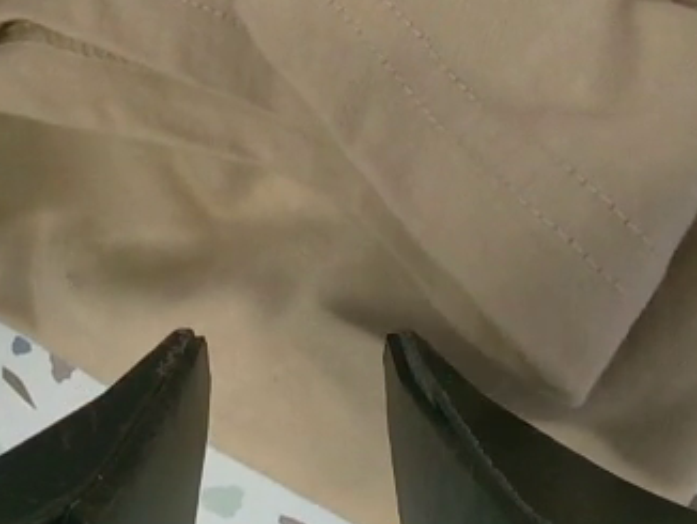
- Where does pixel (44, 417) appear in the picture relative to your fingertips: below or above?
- below
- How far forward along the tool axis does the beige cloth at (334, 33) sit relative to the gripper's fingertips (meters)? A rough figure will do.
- 0.03 m
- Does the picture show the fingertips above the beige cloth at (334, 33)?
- no
